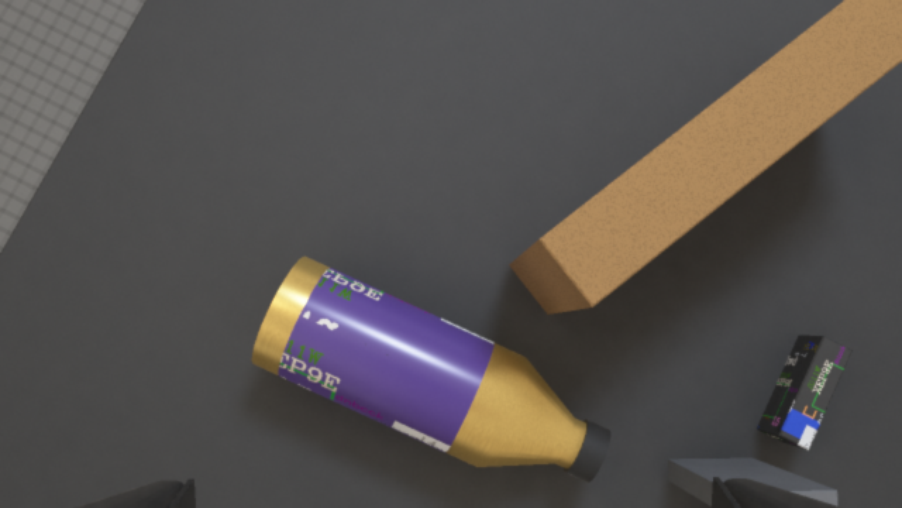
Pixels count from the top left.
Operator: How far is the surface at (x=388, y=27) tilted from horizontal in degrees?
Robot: 0
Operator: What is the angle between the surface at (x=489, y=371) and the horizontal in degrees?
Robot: 33
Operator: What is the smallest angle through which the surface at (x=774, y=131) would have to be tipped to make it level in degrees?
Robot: 0
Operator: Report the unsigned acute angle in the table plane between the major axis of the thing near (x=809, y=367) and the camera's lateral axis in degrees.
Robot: 64
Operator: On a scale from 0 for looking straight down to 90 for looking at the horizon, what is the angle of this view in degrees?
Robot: 6
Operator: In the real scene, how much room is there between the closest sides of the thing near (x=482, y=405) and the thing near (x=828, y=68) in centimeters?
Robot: 2.9
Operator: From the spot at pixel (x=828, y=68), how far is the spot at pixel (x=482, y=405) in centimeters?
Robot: 22.0
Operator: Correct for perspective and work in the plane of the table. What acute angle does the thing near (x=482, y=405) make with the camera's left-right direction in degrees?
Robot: 24
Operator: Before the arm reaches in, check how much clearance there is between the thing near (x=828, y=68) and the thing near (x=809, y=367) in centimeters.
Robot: 9.9
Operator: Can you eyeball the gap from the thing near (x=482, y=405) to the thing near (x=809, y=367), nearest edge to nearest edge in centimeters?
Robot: 9.1
